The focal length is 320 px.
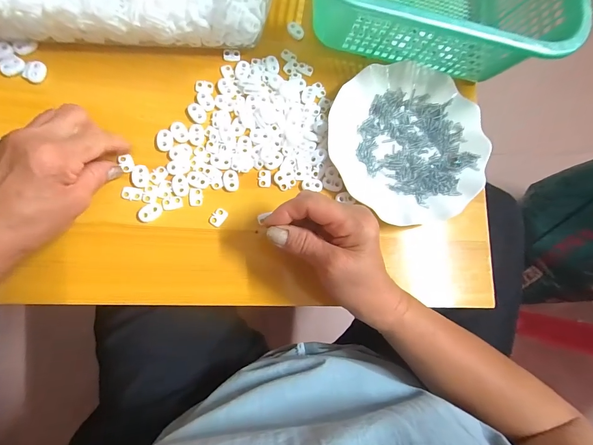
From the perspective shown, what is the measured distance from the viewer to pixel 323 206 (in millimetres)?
249

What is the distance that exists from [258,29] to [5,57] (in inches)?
9.88

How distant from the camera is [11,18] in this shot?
27.9 centimetres

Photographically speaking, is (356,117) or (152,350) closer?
(152,350)

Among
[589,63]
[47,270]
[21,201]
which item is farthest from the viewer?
[589,63]

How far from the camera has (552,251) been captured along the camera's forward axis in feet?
2.473

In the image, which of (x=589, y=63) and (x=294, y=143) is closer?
(x=294, y=143)

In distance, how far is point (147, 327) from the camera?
31.5 centimetres

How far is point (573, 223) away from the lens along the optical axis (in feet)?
2.168

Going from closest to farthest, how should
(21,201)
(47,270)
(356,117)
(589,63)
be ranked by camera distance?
(21,201), (47,270), (356,117), (589,63)

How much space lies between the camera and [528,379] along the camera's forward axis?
0.306m

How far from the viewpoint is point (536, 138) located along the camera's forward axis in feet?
2.496

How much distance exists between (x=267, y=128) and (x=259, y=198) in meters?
0.077

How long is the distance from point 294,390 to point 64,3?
1.299 ft

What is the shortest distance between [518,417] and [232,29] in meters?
0.447

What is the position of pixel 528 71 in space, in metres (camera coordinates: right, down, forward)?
(0.600, -0.392, 0.822)

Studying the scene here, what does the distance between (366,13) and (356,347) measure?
360 mm

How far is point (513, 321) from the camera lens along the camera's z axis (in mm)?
395

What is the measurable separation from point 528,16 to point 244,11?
333 mm

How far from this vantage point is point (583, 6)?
1.063 ft

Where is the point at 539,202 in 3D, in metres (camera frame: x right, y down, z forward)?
(0.549, -0.045, 0.717)

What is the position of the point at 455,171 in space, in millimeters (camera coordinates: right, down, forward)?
(181, -58, 360)
